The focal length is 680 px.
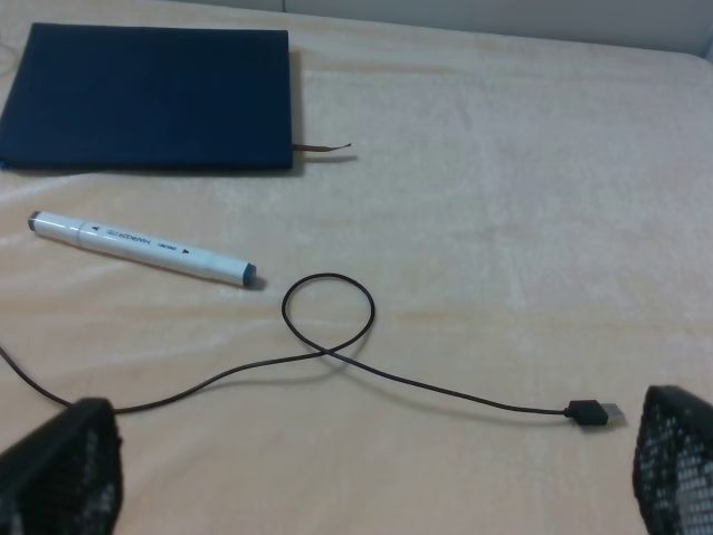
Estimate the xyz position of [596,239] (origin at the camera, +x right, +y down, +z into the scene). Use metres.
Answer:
(0.172, -0.020, 0.491)

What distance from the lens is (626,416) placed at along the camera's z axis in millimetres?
401

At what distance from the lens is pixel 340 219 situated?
48.4 cm

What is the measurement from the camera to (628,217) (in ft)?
1.67

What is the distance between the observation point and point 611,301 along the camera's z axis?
456 mm

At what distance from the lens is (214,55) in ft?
1.90

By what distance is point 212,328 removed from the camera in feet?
1.37

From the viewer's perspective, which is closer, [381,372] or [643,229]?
[381,372]

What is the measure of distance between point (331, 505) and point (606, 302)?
22.9 cm

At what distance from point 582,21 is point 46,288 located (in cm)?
52.4

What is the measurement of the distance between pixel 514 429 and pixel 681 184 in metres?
0.27

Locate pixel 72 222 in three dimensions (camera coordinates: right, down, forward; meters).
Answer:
(-0.183, -0.029, 0.444)

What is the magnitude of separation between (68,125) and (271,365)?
0.26 metres

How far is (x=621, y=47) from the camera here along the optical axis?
658mm

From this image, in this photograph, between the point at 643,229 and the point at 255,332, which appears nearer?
the point at 255,332

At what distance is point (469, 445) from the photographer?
382 millimetres

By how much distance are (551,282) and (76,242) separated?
1.030ft

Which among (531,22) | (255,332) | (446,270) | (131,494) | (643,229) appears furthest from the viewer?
(531,22)

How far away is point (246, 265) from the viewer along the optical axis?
1.418 ft

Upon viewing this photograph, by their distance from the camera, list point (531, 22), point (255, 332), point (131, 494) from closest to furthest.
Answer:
1. point (131, 494)
2. point (255, 332)
3. point (531, 22)

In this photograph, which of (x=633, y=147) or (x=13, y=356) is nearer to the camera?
(x=13, y=356)

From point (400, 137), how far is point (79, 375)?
0.30 metres

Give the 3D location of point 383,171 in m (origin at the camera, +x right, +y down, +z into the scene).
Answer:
(0.021, -0.074, 0.520)
